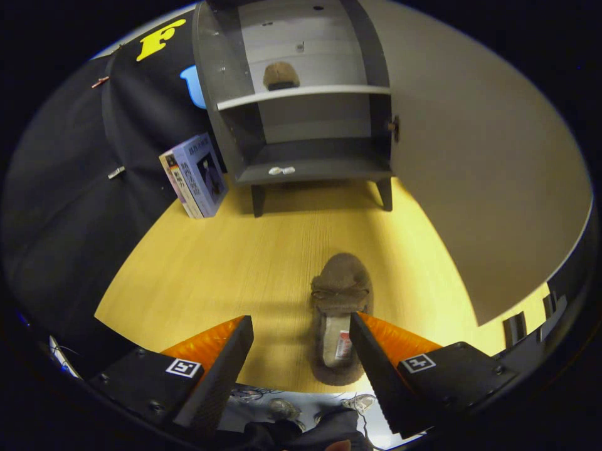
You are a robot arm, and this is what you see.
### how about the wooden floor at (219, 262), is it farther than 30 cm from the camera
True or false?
True

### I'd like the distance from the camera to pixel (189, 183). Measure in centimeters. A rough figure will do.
49 cm

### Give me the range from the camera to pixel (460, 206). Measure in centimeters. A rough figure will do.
18 cm

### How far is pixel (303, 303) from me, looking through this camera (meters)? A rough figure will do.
0.34 m

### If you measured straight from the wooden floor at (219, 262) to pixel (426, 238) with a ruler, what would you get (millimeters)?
471 mm

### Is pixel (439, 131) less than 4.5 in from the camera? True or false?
False

